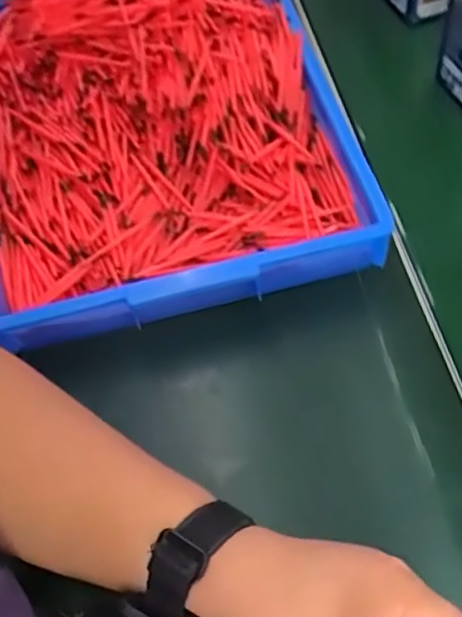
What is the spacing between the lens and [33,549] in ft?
1.024

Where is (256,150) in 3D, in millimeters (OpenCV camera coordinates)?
(21, -116, 527)

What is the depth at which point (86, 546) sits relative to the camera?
1.028ft

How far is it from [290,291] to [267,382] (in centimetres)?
7.0

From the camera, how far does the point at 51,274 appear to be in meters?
0.482

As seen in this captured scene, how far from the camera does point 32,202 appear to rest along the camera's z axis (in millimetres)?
522

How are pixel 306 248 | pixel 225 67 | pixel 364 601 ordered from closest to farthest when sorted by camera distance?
pixel 364 601 < pixel 306 248 < pixel 225 67

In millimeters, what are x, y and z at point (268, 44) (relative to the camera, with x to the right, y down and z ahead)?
(33, -213, 589)

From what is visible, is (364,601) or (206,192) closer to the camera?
(364,601)

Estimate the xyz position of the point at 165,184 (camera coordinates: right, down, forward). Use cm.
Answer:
(-4.9, -9.1, 53.0)

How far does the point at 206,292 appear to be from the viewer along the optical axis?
459 millimetres

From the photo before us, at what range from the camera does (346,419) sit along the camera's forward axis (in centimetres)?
48.4

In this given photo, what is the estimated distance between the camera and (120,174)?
0.537 meters

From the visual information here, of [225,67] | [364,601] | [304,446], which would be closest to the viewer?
[364,601]

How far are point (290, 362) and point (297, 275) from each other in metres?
0.064

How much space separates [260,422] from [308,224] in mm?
151

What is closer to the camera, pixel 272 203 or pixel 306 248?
pixel 306 248

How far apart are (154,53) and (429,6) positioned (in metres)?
0.276

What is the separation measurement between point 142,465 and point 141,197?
265mm

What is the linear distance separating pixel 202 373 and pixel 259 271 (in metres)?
0.090

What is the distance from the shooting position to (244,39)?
591mm

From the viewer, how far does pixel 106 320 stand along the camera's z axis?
1.525 ft
